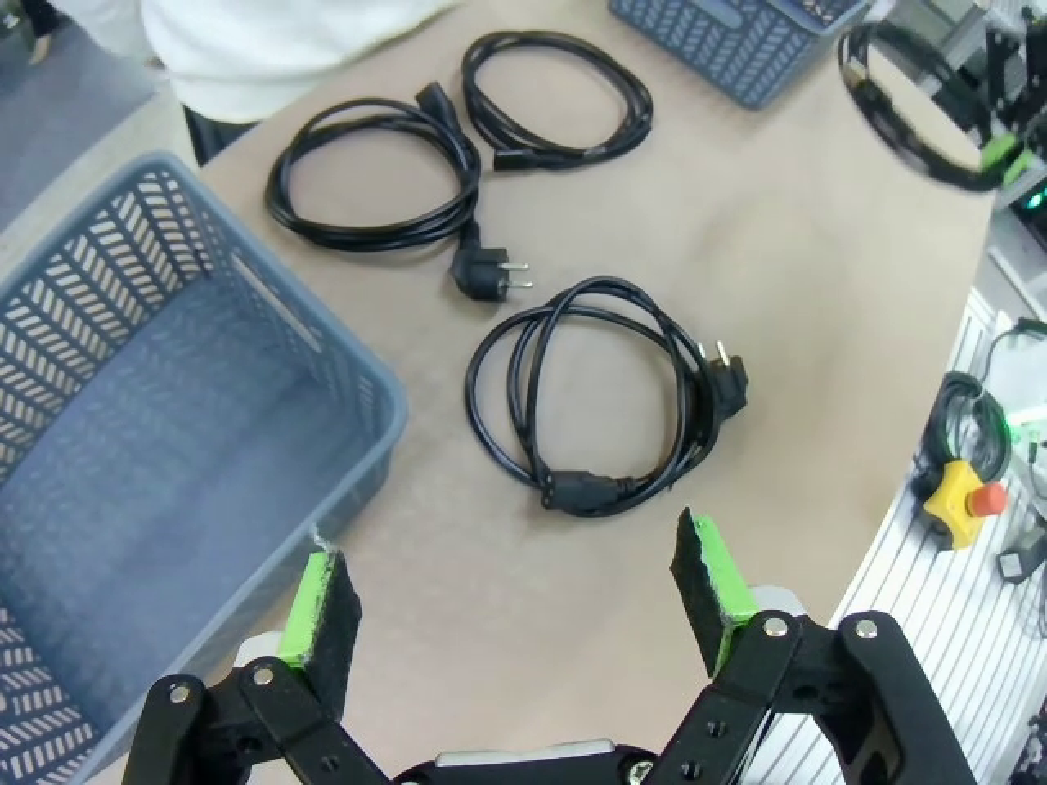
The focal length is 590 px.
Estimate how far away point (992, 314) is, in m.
0.72
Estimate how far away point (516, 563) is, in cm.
36.2
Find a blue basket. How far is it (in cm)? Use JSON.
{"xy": [198, 421], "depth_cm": 34.7}
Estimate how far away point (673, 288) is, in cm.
44.0
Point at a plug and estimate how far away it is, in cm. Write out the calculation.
Position in the image: (481, 269)
Edge pixels: (466, 295), (505, 249)
Apparent span = √((505 - 466)² + (295 - 249)²) = 60 px
Physical span ≈ 4.2 cm
Depth = focal length · physical span / apparent span = 590 · 4.2 / 60 = 41.3 cm
